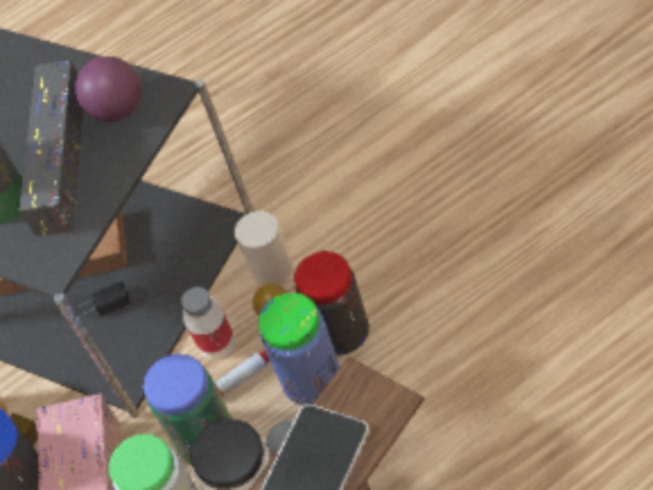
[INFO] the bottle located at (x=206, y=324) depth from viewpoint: 4.7 feet.
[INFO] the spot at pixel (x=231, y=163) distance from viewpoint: 4.9 feet.
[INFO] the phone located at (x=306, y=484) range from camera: 4.2 feet.
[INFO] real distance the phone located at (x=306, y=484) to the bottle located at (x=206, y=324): 0.8 feet.
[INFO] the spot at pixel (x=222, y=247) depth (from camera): 5.2 feet.
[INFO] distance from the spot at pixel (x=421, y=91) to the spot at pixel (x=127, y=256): 1.3 feet.
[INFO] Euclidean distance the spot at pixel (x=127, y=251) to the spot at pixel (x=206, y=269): 0.3 feet.
